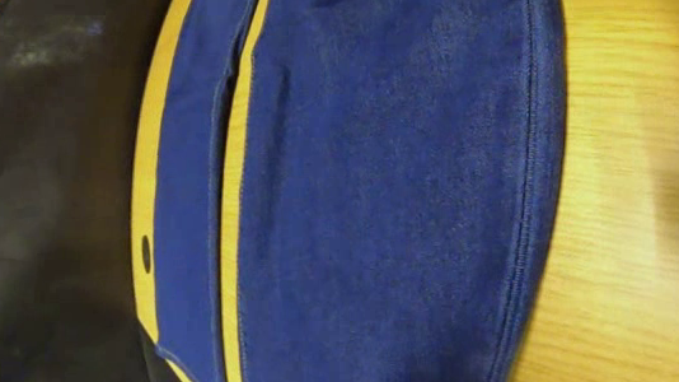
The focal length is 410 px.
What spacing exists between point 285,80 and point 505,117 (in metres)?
0.143

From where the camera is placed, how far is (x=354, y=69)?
179 millimetres

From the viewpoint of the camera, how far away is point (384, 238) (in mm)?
156

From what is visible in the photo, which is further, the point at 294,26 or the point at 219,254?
the point at 219,254

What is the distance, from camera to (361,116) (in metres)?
0.173

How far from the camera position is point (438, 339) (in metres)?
0.131

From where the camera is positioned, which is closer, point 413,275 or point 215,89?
point 413,275

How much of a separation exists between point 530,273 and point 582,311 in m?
0.021

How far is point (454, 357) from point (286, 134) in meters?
0.154

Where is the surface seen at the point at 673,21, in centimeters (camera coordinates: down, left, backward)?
(-6.4, -8.8, -7.8)

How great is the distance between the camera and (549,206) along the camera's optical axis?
0.106 metres

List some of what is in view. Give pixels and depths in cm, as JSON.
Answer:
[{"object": "jeans", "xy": [411, 194], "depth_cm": 14.7}]

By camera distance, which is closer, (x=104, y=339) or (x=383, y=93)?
(x=383, y=93)

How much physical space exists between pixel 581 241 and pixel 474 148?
48mm

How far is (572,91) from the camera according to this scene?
104 millimetres

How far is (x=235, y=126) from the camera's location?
11.70 inches

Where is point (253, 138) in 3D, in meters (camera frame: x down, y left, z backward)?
(-0.039, 0.054, -0.250)

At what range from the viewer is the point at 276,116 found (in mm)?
230
